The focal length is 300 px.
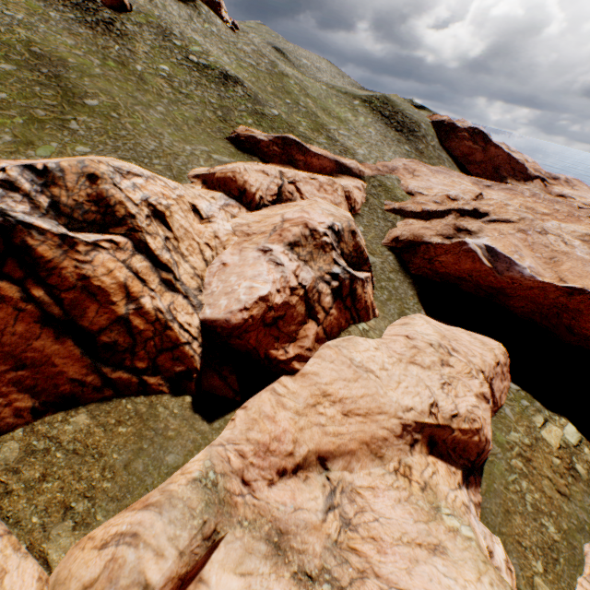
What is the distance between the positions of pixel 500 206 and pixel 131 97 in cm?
4477

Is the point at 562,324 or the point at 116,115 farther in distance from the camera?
the point at 562,324

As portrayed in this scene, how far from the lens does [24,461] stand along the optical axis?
1202 cm

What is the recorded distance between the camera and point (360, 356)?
1905cm

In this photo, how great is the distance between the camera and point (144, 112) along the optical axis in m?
29.6

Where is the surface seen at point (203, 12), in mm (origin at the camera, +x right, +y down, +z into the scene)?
(-15343, -47262, 49344)

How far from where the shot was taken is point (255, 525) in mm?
13086

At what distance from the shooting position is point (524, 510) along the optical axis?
18.8 meters

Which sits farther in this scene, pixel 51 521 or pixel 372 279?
pixel 372 279

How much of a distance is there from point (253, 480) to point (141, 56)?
46963mm

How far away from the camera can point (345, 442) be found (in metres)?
15.7

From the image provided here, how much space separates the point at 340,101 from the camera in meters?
57.4

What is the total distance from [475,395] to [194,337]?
1824cm

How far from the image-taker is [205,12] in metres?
49.6

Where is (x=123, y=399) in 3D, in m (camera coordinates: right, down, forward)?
(-8.41, 5.14, 14.50)

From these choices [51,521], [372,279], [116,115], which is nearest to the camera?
[51,521]

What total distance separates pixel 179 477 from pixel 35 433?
6417 millimetres

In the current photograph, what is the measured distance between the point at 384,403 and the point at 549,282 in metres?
21.7

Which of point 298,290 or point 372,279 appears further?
point 372,279

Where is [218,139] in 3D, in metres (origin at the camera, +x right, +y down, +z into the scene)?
(-8.80, -17.76, 33.72)

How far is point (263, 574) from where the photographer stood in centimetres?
1155

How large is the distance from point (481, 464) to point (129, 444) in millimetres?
20869

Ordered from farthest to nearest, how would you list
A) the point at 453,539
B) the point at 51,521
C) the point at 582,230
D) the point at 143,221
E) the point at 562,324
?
the point at 582,230
the point at 562,324
the point at 143,221
the point at 453,539
the point at 51,521
